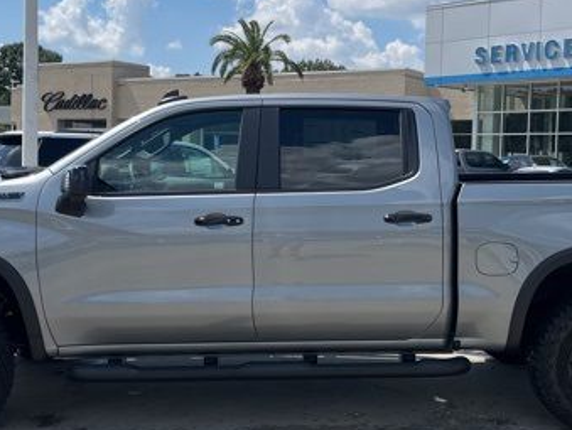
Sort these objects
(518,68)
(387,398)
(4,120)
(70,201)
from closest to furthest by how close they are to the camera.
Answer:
(70,201)
(387,398)
(518,68)
(4,120)

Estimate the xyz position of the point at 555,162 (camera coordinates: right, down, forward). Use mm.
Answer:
(9915, -1922, 32106)

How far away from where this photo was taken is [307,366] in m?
5.00

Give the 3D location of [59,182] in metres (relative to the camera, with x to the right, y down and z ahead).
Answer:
(-1.24, -0.18, 4.86)

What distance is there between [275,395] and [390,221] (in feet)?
5.74

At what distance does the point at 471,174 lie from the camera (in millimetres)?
5184

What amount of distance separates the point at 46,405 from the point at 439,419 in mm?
2531

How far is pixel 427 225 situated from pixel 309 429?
4.71ft

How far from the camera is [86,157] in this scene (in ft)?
16.2

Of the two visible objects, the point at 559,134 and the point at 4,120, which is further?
the point at 4,120

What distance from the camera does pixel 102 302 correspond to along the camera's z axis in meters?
4.88

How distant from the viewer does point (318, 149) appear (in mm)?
5046

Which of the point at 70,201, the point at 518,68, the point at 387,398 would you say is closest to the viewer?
the point at 70,201

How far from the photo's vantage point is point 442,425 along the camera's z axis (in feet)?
17.5

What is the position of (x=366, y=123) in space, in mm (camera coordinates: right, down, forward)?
(472, -531, 5113)

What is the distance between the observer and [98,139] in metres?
5.01

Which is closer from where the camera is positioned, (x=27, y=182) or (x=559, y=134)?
(x=27, y=182)

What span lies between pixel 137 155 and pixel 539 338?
8.33ft

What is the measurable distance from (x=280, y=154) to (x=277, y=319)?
3.07ft

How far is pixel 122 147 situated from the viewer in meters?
4.96

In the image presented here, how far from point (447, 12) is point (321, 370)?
112ft

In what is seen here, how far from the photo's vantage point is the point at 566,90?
35679mm
